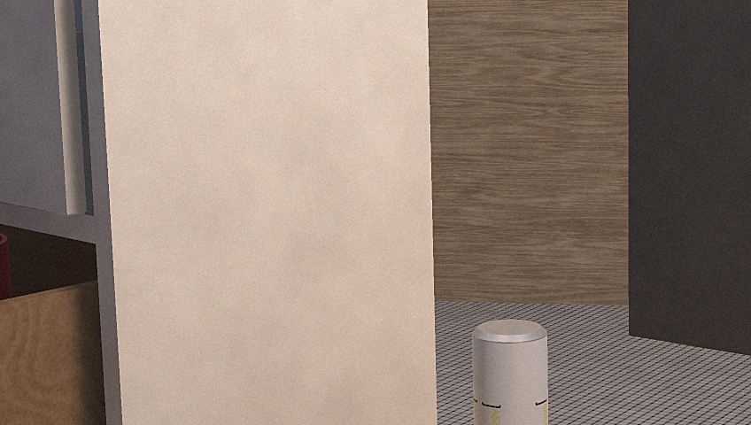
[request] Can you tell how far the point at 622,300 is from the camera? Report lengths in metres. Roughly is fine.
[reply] 4.4
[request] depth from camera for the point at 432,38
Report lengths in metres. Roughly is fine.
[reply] 4.4
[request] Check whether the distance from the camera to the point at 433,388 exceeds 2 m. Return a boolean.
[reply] false
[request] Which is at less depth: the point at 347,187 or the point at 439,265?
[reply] point at 347,187
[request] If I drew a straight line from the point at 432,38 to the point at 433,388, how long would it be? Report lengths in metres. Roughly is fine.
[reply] 3.4
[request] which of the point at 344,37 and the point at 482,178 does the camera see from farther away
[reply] point at 482,178
